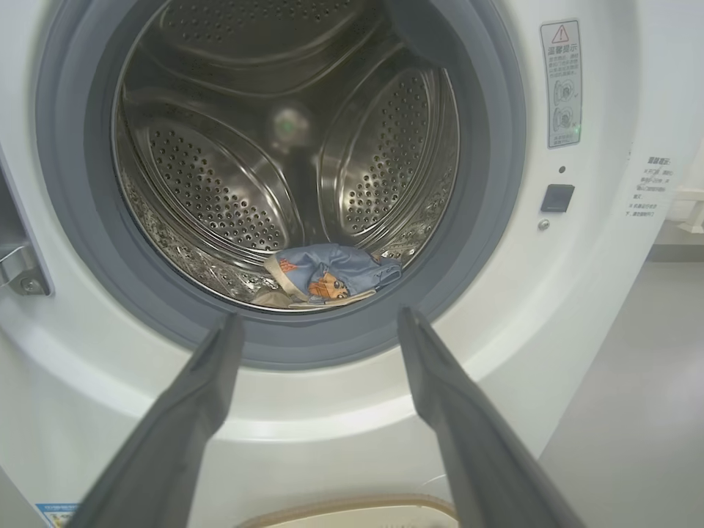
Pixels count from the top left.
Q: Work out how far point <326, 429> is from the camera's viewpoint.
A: about 36.2 centimetres
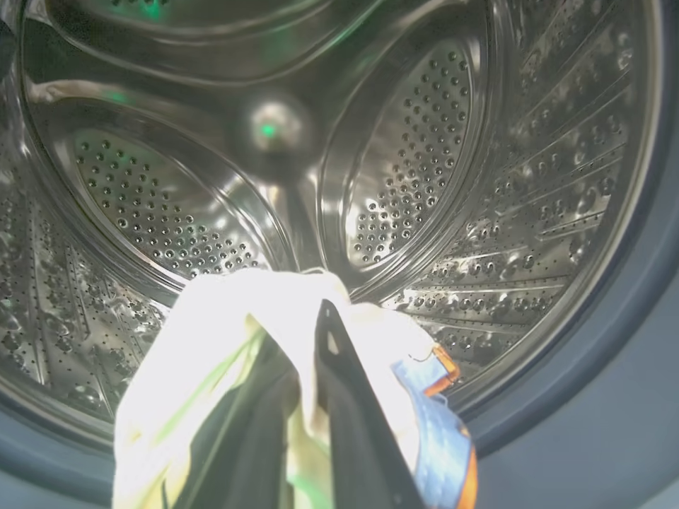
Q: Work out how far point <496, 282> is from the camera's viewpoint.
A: about 37.7 centimetres
